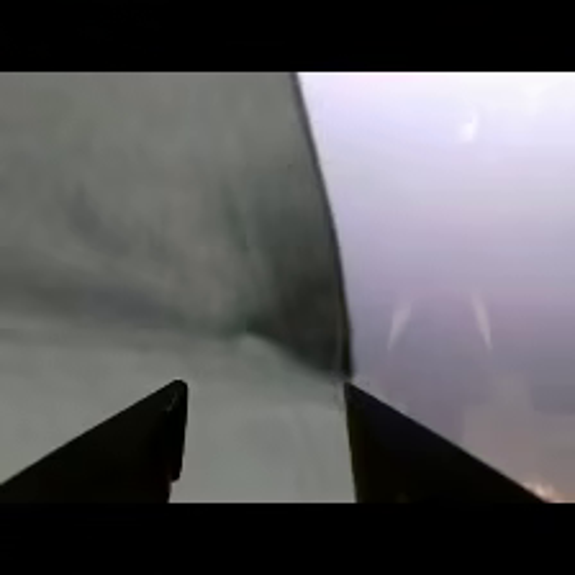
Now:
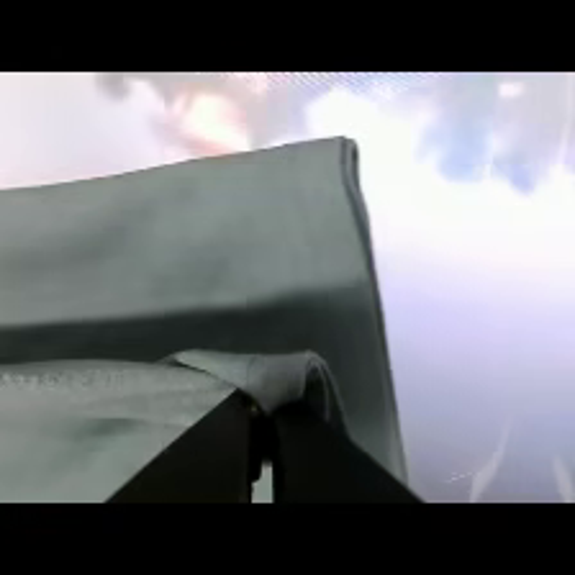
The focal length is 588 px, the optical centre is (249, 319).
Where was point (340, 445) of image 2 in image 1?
on the gripper
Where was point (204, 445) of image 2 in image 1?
on the gripper
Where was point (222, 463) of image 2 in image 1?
on the gripper
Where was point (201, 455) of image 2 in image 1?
on the gripper
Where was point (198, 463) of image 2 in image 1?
on the gripper
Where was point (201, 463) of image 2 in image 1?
on the gripper
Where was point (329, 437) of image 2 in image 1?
on the gripper
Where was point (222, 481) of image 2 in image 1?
on the gripper
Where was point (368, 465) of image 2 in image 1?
on the gripper
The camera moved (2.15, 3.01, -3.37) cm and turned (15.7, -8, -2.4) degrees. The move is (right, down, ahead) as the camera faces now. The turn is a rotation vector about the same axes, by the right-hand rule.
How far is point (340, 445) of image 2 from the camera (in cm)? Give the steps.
Match in image 1: it moves with the camera, so can't triangulate
Estimated depth ≈ 12.3 cm
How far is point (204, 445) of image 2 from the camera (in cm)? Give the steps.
Match in image 1: it moves with the camera, so can't triangulate
Estimated depth ≈ 11.7 cm
